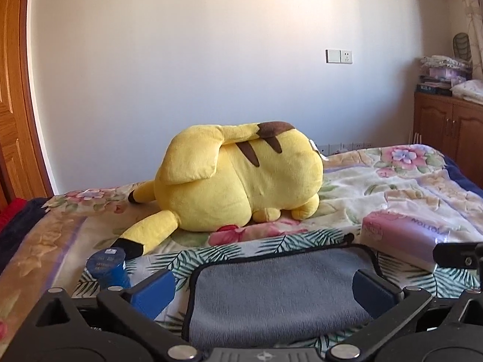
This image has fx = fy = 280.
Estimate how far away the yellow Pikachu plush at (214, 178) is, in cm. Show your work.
True size ≈ 21.5 cm
Opposite edges: (203, 124), (224, 225)
Size in pixels = √((224 − 203)² + (225 − 124)²) = 103 px
Distance = focal length × true size / size in pixels = 280 × 21.5 / 103 = 58.4 cm
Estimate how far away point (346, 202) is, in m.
0.660
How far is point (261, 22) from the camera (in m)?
1.257
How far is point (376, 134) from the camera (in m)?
1.642
